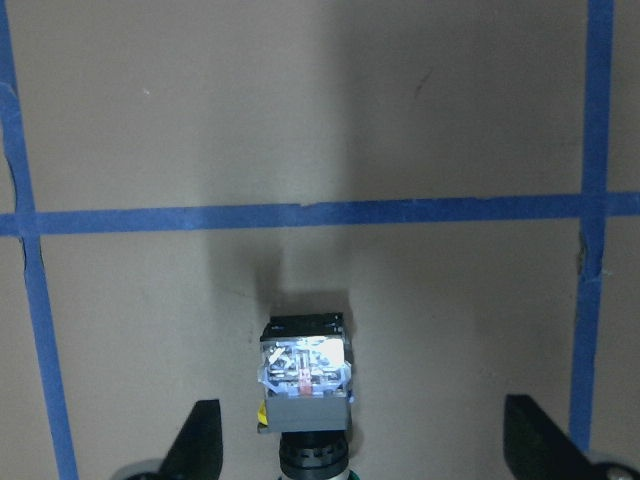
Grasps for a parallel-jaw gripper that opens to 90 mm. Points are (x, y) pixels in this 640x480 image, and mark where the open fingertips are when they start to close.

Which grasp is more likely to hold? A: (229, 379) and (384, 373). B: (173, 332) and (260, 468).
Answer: A

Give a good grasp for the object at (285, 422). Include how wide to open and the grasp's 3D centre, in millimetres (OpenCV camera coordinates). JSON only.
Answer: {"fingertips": [[243, 366], [377, 360]], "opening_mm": 58, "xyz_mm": [-6, 53, 201]}

